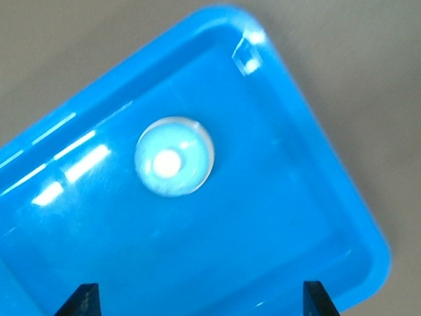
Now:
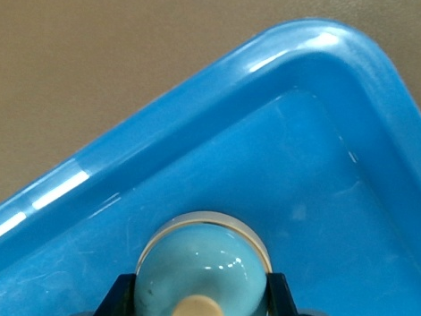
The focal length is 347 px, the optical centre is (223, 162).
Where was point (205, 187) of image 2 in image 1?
[173, 103]
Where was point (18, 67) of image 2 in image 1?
[63, 33]
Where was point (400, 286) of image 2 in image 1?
[286, 162]
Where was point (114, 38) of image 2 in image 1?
[119, 15]
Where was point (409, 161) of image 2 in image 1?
[275, 83]
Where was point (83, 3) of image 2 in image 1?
out of view
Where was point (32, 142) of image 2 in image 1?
[72, 78]
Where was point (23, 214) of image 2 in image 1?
[74, 112]
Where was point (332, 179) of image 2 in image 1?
[246, 98]
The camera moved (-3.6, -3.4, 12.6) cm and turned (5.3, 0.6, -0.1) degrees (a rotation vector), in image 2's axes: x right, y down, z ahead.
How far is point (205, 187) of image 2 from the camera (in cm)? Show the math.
Same point in image 1: (173, 103)
Lens distortion: small
Without the rotation = (173, 103) rotated by (-5.3, -0.6, 0.1) degrees = (170, 135)
Shift in y = 135 - 187 = -52 px
Pixels from centre = 135 - 162 = -27 px
Depth = (focal length * move down - pixels from centre * move ahead) / shift = (347 * (-3.4) - (-27) * 12.6) / (-52) = (-1179.8 - (-340.2)) / (-52) = -839.6 / (-52) = 16.1 cm
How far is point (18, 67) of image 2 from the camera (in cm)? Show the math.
Same point in image 1: (63, 33)
Lens distortion: small
Without the rotation = (63, 33) rotated by (-5.3, -0.6, 0.1) degrees = (64, 68)
Shift in x = 64 - 18 = 46 px
Pixels from centre = 64 - 223 = -159 px
Depth = (focal length * move right - pixels from centre * move ahead) / shift = (347 * (-3.6) - (-159) * 12.6) / 46 = (-1249.2 - (-2003.4)) / 46 = 754.2 / 46 = 16.4 cm
